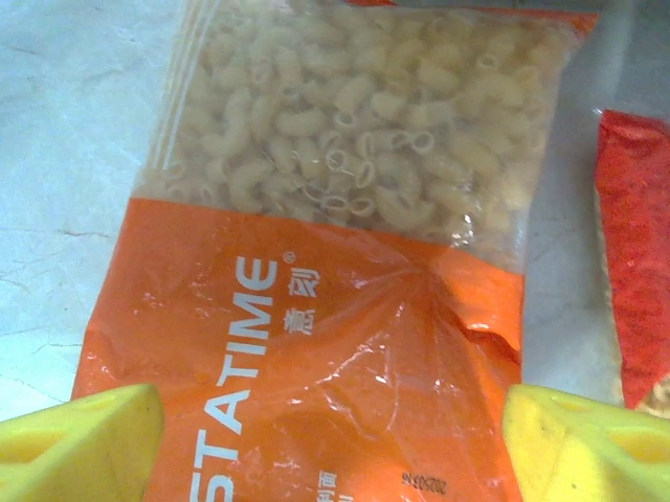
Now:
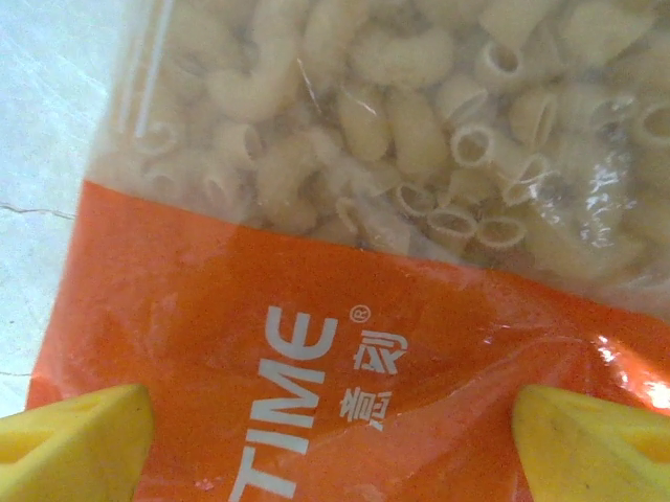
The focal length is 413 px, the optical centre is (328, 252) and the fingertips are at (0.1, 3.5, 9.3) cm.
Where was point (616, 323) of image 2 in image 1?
[435, 254]
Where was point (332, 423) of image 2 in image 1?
[279, 334]
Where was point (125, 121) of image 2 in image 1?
[157, 162]
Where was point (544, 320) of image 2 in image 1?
[396, 256]
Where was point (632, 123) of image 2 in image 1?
[411, 144]
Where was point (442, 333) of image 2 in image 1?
[338, 268]
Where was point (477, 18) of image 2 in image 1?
[332, 101]
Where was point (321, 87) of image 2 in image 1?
[260, 138]
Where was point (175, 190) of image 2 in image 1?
[184, 196]
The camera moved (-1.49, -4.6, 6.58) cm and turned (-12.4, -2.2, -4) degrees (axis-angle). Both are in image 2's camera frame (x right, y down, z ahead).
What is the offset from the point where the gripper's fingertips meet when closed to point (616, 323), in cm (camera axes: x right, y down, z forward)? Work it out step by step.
In image 1: (435, 254)
Lens distortion: small
Corrected for the turn = (435, 254) rotated by (12.4, 2.2, 4) degrees = (457, 171)
Parallax in x = 457 - 616 = -159 px
Pixels from centre = 457 - 328 = 129 px
Depth = (focal length · move right - pixels from centre · move ahead) / parallax = (413 · (-1.49) - 129 · 6.58) / (-159) = (-615.37 - 848.82) / (-159) = -1464.19 / (-159) = 9.2 cm
Right of the camera = (x - centre x) · depth / focal length = (616 - 328) · 9.2 / 413 = 6.4 cm
Down from the camera = (y - centre y) · depth / focal length = (323 - 252) · 9.2 / 413 = 1.6 cm
Offset = (right, down, depth) - fingertips = (6.4, 1.6, 9.2) - (0.1, 3.5, 9.3) = (6.3, -1.9, -0.1) cm
If I closed now, would that point be between the fingertips? no
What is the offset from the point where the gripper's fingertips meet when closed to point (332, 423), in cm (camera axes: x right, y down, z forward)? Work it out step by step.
In image 1: (279, 334)
Lens distortion: small
Corrected for the turn = (279, 334) rotated by (12.4, 2.2, 4) degrees = (293, 241)
Parallax in y = 241 - 423 = -182 px
Pixels from centre = 241 - 252 = -11 px
Depth = (focal length · move down - pixels from centre · move ahead) / parallax = (413 · (-4.6) - (-11) · 6.58) / (-182) = (-1899.8 - (-72.38)) / (-182) = -1827.42 / (-182) = 10.0 cm
Right of the camera = (x - centre x) · depth / focal length = (332 - 328) · 10.0 / 413 = 0.1 cm
Down from the camera = (y - centre y) · depth / focal length = (423 - 252) · 10.0 / 413 = 4.1 cm
Offset = (right, down, depth) - fingertips = (0.1, 4.1, 10.0) - (0.1, 3.5, 9.3) = (0.0, 0.6, 0.7) cm
If I closed now, would that point be between the fingertips? yes
